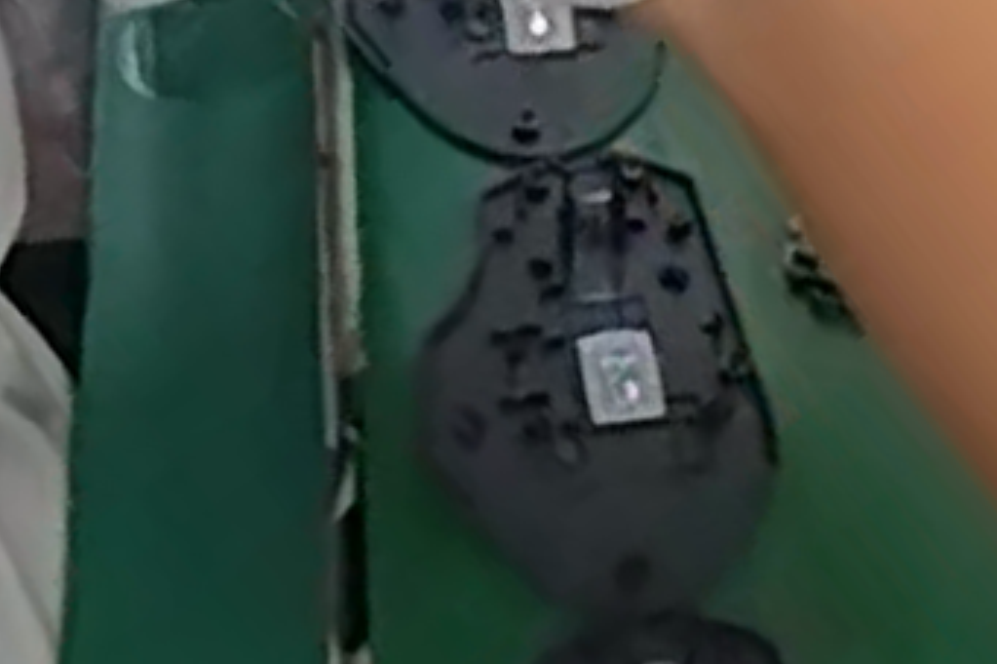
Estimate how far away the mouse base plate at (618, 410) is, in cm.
44.8
